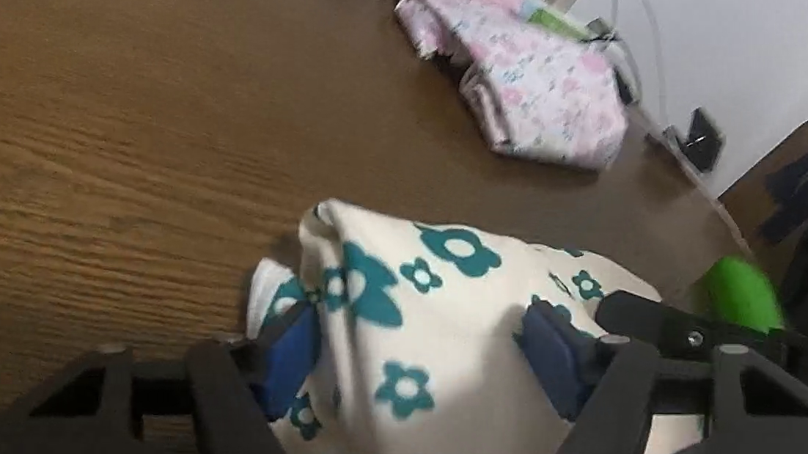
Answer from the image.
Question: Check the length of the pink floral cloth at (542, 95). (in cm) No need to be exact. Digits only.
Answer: 20

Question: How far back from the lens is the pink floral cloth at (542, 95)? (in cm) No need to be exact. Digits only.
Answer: 41

